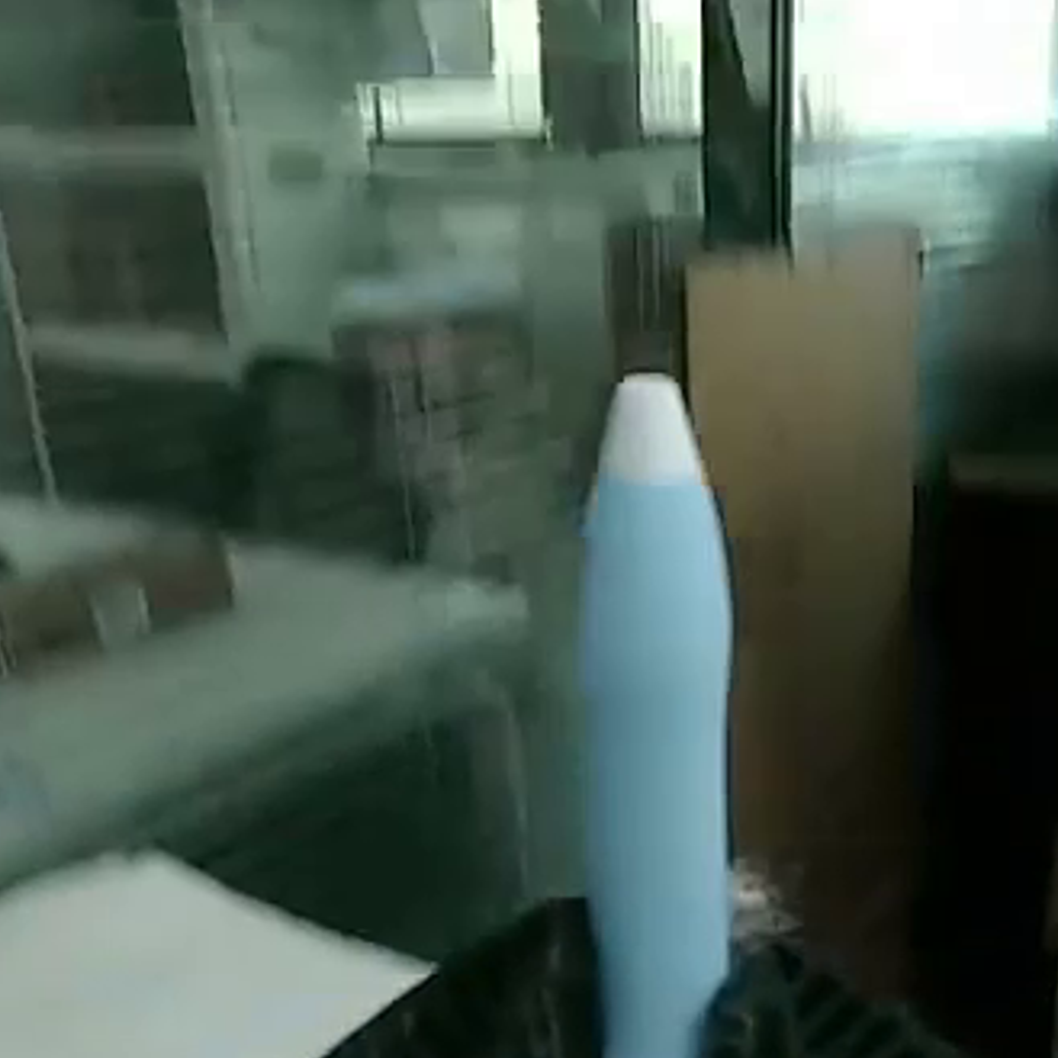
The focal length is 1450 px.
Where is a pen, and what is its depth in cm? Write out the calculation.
Pixel: (654, 779)
Edge pixels: (596, 945), (728, 945)
Size in the image = 728 - 596 = 132 px
True size ≈ 1.2 cm
Distance from the camera = focal length × true size / size in the image = 1450 × 1.2 / 132 = 13.2 cm
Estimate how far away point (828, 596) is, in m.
1.403
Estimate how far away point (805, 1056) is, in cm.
11.4
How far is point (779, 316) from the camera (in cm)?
127.1
